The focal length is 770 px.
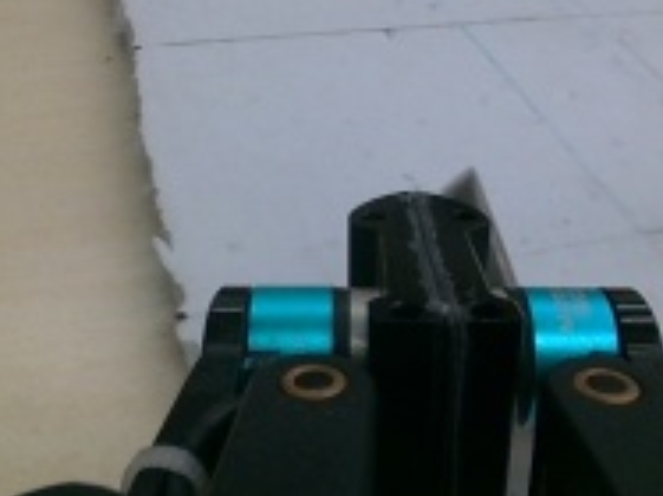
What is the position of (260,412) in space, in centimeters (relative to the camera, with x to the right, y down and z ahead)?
(-0.6, 1.5, 6.9)

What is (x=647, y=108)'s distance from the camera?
0.284 meters

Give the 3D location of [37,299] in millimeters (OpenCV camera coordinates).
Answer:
(-80, 14, 211)

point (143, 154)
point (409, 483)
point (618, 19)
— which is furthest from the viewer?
point (618, 19)

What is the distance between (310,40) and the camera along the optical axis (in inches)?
11.58

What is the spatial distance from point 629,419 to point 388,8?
0.277m

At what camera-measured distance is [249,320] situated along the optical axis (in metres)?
0.090

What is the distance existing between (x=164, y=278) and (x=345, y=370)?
6.03 inches

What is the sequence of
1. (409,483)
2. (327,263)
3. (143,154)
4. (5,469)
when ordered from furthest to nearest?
(143,154)
(327,263)
(5,469)
(409,483)

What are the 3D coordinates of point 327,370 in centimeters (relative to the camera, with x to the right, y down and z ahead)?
(0.0, 1.2, 7.6)

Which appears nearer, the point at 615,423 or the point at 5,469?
the point at 615,423

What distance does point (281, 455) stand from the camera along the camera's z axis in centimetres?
6.3

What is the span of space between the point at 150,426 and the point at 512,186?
0.430ft

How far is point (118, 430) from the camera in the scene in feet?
0.604

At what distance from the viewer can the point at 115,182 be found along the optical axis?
249 millimetres

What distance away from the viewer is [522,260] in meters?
0.220

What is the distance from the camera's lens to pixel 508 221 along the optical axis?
0.231 meters

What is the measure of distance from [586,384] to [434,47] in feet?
0.798

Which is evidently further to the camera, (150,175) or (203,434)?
(150,175)

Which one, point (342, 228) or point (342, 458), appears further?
point (342, 228)

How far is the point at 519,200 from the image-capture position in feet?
0.782

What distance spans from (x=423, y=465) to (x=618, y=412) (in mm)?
25
